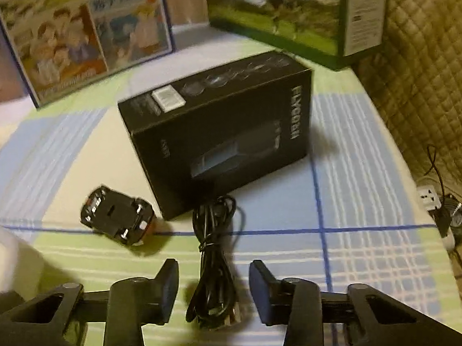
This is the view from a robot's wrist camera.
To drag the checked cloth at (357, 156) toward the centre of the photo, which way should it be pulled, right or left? left
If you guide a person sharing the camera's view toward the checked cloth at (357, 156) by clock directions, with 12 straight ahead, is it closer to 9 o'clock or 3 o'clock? 3 o'clock
